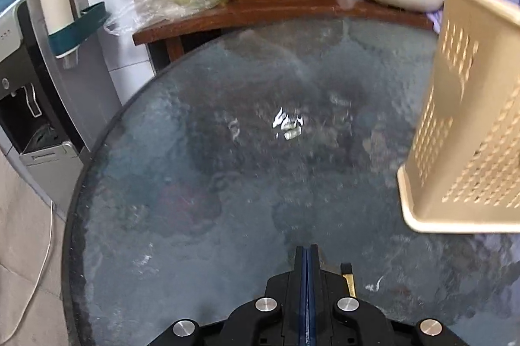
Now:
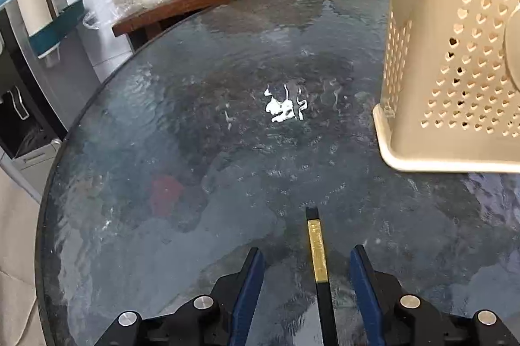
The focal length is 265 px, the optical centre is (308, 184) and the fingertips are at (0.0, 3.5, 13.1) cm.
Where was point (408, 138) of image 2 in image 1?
[428, 208]
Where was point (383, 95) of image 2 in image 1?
[410, 162]
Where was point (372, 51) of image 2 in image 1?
[388, 88]
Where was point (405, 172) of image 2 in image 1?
[421, 232]
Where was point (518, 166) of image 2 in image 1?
[515, 227]
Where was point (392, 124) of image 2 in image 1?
[417, 194]
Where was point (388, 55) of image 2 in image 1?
[420, 131]
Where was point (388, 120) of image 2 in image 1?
[412, 186]
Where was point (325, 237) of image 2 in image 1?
[353, 286]
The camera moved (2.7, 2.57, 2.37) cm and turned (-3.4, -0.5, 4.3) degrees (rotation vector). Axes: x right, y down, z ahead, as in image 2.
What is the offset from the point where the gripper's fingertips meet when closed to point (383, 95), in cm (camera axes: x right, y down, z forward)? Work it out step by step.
Same point in image 1: (410, 162)
Lens distortion: too large to triangulate
Depth by eye: about 16.5 cm
Right of the camera: about 5.1 cm
Down from the camera: about -5.9 cm
From the fingertips = (right, down, depth) - fingertips = (5.1, -5.9, 16.5) - (0.0, 3.5, 13.1) = (5.1, -9.4, 3.4) cm
If I closed now, would that point be between the fingertips? no
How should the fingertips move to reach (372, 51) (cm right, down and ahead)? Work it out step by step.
Same point in image 1: (388, 88)
Lens distortion: too large to triangulate
Depth by eye: about 25.1 cm
Right of the camera: about 6.9 cm
Down from the camera: about -14.2 cm
From the fingertips = (right, down, depth) - fingertips = (6.9, -14.2, 25.1) - (0.0, 3.5, 13.1) = (6.9, -17.7, 12.0) cm
If I closed now, would that point be between the fingertips? no
